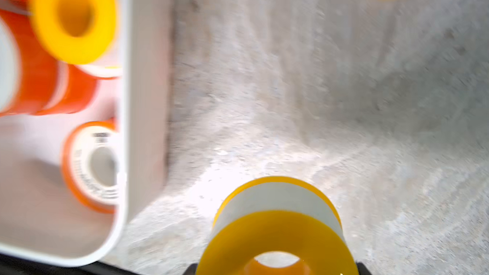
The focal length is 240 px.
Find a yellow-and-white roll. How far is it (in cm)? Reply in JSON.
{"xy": [277, 223], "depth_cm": 8.0}
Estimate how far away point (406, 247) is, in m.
0.199
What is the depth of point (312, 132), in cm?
19.3
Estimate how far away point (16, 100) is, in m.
0.165
